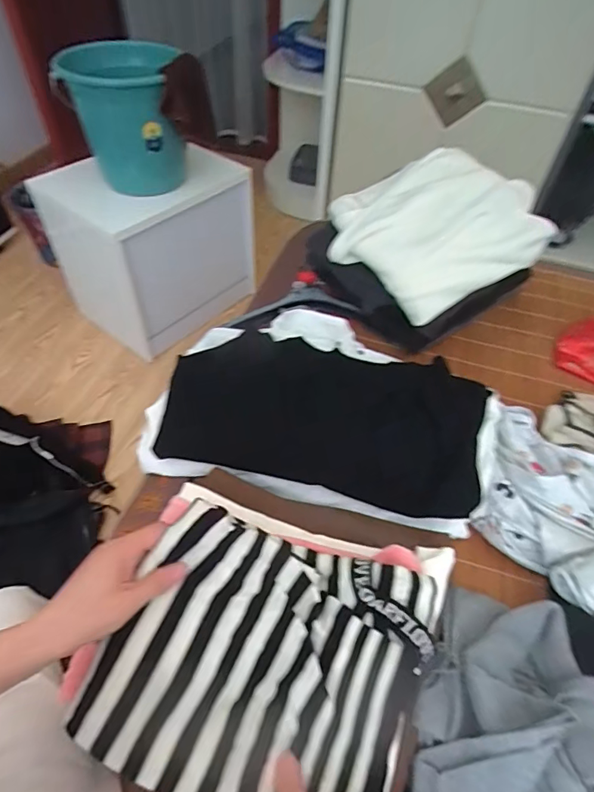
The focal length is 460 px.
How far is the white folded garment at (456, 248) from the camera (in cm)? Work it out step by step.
Endpoints: (335, 263), (500, 174)
Real size ≈ 34.7 cm
Size in pixels = sqrt((500 - 335)^2 + (263 - 174)^2) = 187 px
Depth = focal length * real size / size in pixels = 460 * 34.7 / 187 = 85.4 cm
